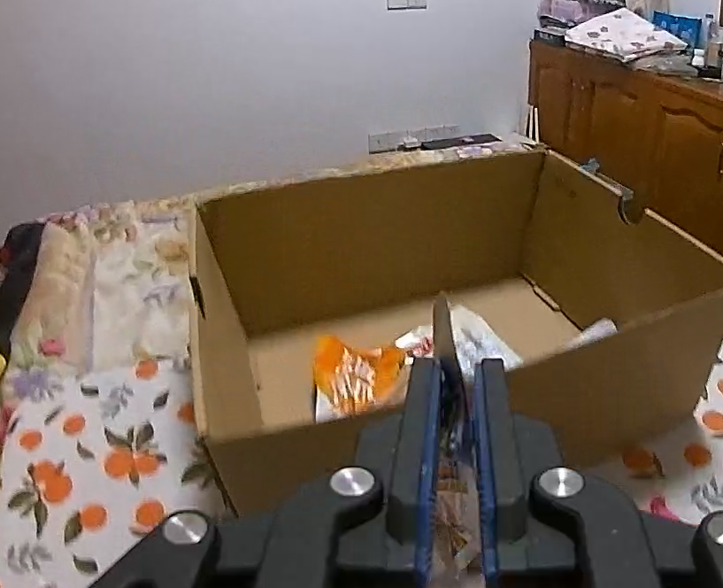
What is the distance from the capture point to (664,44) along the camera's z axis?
1546mm

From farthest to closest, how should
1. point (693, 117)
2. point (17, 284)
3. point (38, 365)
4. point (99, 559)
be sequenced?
point (693, 117), point (17, 284), point (38, 365), point (99, 559)

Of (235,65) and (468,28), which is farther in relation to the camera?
(468,28)

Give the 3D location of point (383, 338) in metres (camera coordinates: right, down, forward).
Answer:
(0.017, 0.036, 0.440)

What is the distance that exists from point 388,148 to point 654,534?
88.37 inches

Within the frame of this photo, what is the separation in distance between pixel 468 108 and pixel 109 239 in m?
1.65

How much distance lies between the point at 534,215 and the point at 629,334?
24.9cm

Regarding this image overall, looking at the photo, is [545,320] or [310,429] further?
[545,320]

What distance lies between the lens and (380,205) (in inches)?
16.93

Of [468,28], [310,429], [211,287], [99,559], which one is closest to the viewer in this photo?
[310,429]

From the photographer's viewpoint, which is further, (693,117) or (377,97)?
(377,97)

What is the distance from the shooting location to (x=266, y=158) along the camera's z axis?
6.933ft

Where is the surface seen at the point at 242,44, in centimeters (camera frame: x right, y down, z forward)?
(-47.5, -89.9, 184.1)

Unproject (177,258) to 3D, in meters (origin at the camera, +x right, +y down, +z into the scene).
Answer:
(-0.404, -0.069, 1.140)

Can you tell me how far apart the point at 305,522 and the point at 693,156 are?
68.66 inches

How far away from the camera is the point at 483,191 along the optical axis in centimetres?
44.9

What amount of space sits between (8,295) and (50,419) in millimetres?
652

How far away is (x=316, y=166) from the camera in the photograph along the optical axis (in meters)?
2.19

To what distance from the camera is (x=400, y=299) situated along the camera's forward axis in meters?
0.48

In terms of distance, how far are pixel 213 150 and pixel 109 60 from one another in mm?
556

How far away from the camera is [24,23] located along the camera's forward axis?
1.54 metres

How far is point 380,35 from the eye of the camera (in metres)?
1.96

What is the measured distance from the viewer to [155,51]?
1760 mm
